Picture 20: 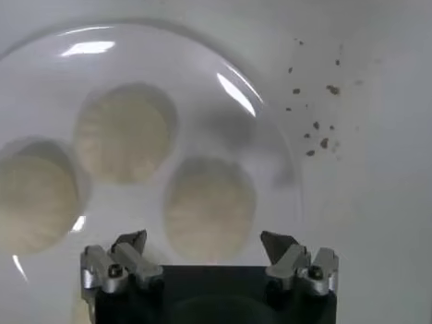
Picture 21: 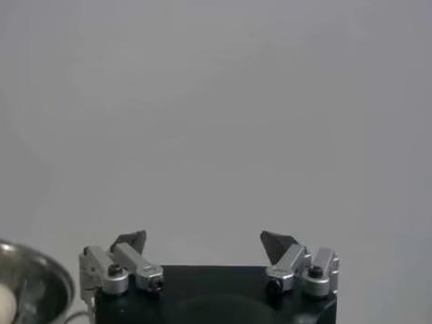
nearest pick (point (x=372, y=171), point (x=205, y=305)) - Point (x=205, y=305).
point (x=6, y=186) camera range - 28 inches.
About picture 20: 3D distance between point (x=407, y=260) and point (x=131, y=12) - 15 inches.
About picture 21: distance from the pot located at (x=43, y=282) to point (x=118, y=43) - 19 inches.
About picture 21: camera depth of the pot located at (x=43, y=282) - 15 inches.
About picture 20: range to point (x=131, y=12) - 11 inches.
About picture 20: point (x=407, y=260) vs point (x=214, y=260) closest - Point (x=214, y=260).
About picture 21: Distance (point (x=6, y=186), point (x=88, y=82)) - 13 inches.
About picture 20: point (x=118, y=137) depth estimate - 11 inches.
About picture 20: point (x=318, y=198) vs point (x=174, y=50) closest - Point (x=174, y=50).
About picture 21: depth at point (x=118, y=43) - 25 inches.
